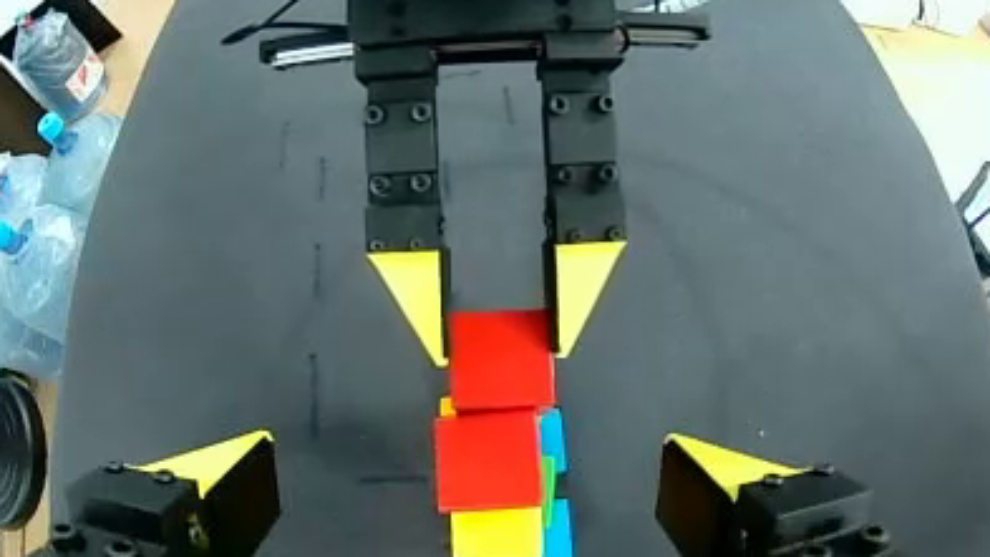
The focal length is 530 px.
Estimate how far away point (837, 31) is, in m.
0.36
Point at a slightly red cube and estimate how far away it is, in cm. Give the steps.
Pixel: (500, 351)
Edge pixels: (452, 363), (553, 357)
Apparent size = √((553 − 452)² + (363 − 357)²) = 101 px
Actual size ≈ 3.1 cm
Distance from the camera = focal length × actual size / apparent size = 530 × 3.1 / 101 = 16.3 cm
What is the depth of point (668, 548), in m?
0.22
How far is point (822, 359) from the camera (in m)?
0.25
